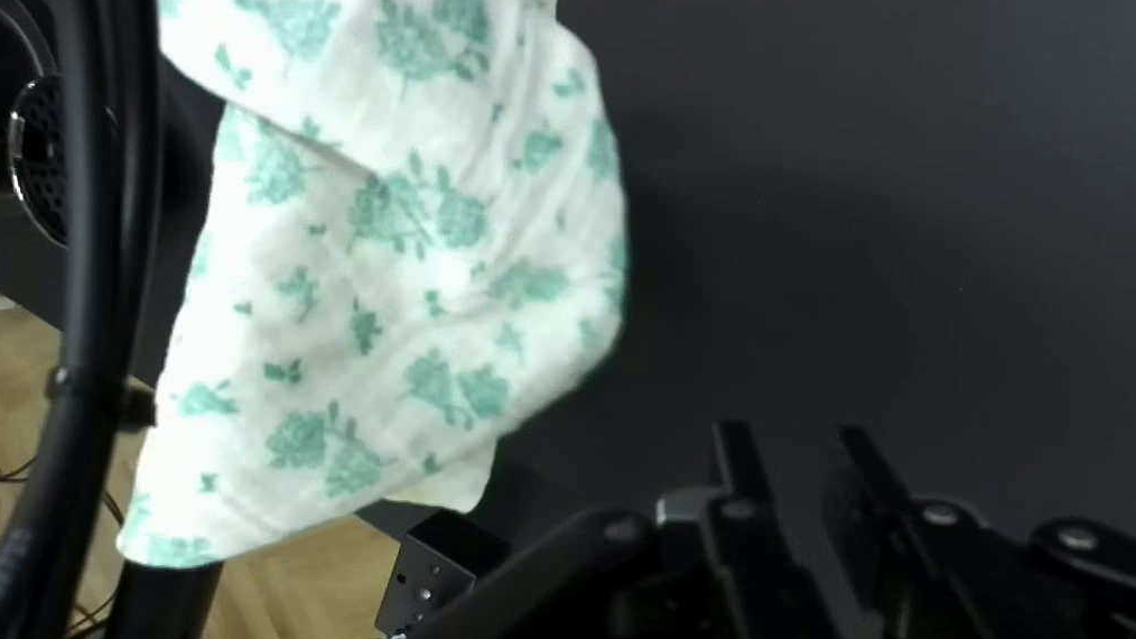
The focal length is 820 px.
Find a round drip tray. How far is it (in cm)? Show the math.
Location: (44, 182)
Edge pixels: (31, 80), (39, 229)
Size in the image = √((39 − 31)² + (229 − 80)²) = 149 px
True size ≈ 7.8 cm
Distance = focal length × true size / size in the image = 820 × 7.8 / 149 = 42.9 cm
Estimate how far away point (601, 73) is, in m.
0.354
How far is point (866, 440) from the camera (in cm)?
16.0
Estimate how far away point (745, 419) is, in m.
0.373
